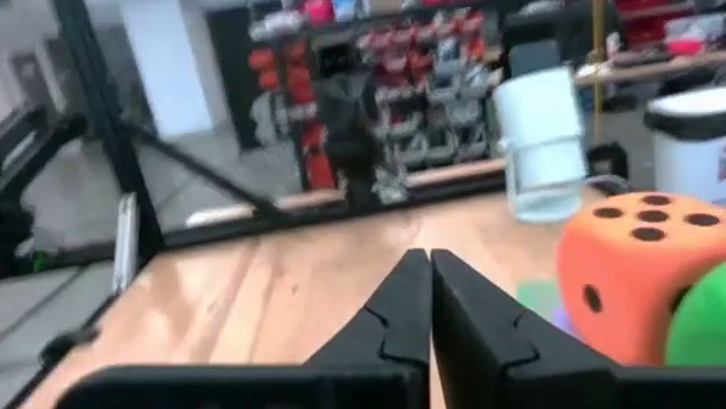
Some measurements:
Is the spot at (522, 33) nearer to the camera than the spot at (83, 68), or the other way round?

Comparing how far the spot at (83, 68) and the spot at (522, 33) are from the camera, the nearer is the spot at (83, 68).

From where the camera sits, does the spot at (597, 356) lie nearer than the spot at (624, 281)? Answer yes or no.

Yes

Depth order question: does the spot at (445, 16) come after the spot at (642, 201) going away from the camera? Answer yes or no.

Yes

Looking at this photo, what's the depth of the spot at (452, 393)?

Relative to the camera, the spot at (452, 393) sits at a depth of 0.082 m.

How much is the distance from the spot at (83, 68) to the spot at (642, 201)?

The distance separating the spot at (83, 68) and the spot at (642, 201) is roughly 0.735 m.

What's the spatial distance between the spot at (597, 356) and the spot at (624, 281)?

distance from the spot at (597, 356) to the spot at (624, 281) is roughly 0.205 m

